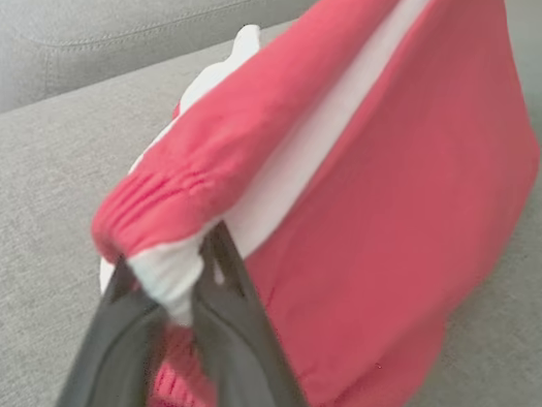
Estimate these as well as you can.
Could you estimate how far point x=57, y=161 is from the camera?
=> 28.9 cm
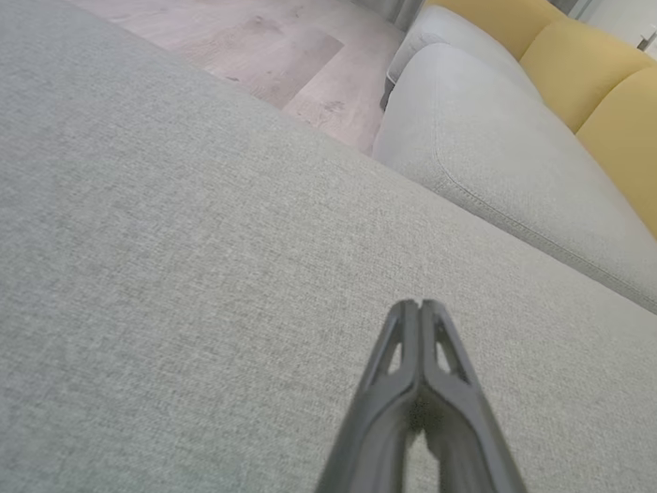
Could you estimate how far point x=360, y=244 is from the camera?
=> 26.6 cm
